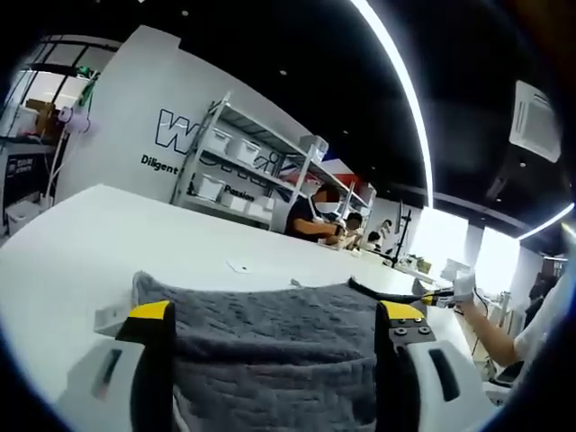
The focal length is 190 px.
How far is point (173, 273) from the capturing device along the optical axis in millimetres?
258

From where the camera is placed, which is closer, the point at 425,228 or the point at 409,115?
the point at 409,115

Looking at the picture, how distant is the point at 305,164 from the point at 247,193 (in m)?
1.04

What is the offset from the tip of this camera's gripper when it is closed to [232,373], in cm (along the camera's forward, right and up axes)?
(-1.5, -3.7, -7.4)

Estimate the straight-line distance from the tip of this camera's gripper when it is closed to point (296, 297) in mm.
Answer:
246

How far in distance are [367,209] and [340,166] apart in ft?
5.33

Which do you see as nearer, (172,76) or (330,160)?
(172,76)

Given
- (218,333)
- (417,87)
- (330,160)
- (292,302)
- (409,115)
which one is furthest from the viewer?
(330,160)

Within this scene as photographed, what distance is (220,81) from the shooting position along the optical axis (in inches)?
84.65

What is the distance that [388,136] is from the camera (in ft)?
9.49

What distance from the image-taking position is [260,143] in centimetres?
289.3

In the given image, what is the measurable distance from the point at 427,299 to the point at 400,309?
534 millimetres

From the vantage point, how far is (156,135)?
1.86 meters

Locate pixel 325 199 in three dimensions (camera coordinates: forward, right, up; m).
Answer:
(1.737, 0.409, 0.173)

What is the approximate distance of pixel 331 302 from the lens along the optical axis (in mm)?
369

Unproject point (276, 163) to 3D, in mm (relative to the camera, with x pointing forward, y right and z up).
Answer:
(3231, -84, 952)

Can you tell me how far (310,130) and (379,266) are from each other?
3.17 metres

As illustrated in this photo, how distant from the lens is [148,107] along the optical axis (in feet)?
5.37

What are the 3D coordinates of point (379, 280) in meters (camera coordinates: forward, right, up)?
(0.783, 0.466, -0.297)

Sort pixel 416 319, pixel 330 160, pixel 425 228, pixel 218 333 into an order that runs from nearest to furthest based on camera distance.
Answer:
pixel 416 319
pixel 218 333
pixel 330 160
pixel 425 228

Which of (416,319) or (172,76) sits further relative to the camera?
(172,76)

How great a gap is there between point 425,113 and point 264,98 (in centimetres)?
260.4

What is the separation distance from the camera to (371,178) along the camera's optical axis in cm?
522.9

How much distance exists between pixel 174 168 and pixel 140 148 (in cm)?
56.6

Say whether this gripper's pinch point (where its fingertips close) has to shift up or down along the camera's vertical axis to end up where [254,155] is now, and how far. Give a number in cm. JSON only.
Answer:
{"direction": "up", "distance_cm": 79.1}

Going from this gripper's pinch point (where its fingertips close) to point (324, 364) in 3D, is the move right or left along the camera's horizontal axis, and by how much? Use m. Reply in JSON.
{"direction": "right", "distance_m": 0.051}

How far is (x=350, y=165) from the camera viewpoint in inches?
188.39
